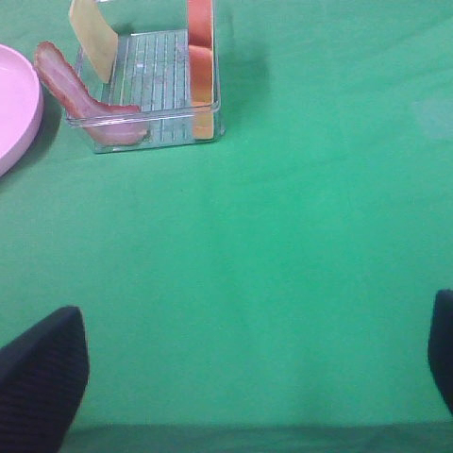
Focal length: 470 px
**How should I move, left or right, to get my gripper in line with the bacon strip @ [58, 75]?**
left

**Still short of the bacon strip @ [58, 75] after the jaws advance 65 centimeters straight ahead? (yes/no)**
no

